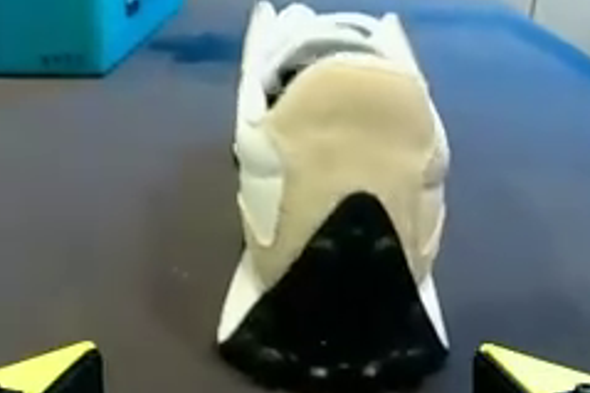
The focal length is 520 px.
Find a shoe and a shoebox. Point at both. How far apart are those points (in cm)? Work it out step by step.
Shoe: at (341, 149), depth ≈ 15.5 cm
Shoebox: at (58, 1), depth ≈ 46.2 cm
Offset across the image ≈ 28.7 cm
Depth offset = 46.2 - 15.5 = 30.7 cm
Straight-line distance = √(offset across the image² + depth offset²) = √(28.7² + 30.7²) = 42.0 cm
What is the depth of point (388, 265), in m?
0.16
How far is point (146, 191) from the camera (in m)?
0.31
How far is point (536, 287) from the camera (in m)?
0.24
